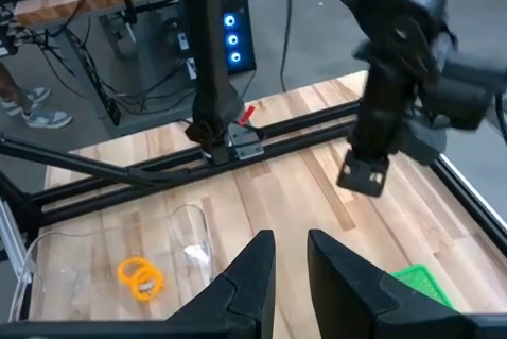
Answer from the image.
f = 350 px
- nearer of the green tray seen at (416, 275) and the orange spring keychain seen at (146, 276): the green tray
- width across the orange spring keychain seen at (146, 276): 1.9 in
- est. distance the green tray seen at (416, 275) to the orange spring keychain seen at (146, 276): 15.8 in
